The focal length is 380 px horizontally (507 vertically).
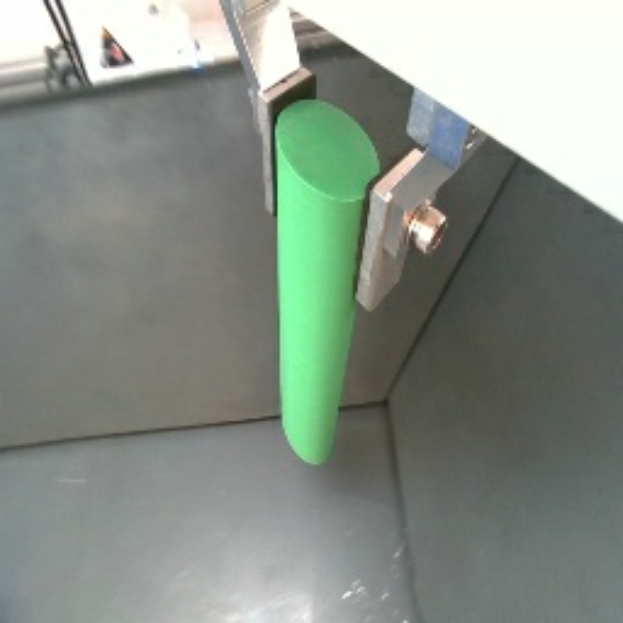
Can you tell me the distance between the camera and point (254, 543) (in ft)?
0.96

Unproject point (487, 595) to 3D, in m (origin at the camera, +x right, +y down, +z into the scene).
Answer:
(0.110, 0.126, 0.225)

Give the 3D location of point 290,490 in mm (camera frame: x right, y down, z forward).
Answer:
(-11, 107, 308)

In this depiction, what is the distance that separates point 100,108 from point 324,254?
25.0 cm

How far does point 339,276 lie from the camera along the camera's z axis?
0.13m

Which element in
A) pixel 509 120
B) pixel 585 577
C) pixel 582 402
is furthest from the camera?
pixel 582 402

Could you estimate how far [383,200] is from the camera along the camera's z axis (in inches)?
4.14

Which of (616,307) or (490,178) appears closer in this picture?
(616,307)

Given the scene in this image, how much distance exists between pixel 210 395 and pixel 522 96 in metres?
0.30

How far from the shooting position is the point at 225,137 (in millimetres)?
289

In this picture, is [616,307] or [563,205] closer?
[616,307]

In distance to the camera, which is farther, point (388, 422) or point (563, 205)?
point (388, 422)

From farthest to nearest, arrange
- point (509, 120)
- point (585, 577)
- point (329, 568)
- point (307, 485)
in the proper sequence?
point (307, 485) → point (329, 568) → point (585, 577) → point (509, 120)

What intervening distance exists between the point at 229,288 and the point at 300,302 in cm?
17.4

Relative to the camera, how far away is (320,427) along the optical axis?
8.07 inches

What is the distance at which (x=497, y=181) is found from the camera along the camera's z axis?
0.29m

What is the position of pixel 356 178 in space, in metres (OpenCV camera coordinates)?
(0.016, -0.031, 0.118)

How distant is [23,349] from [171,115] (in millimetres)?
199

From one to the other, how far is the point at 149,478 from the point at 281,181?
0.27 m

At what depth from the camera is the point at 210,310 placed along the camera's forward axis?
313 mm

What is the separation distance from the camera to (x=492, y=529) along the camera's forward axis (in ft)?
0.76

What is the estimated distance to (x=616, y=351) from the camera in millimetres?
208

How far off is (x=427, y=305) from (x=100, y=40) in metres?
0.40
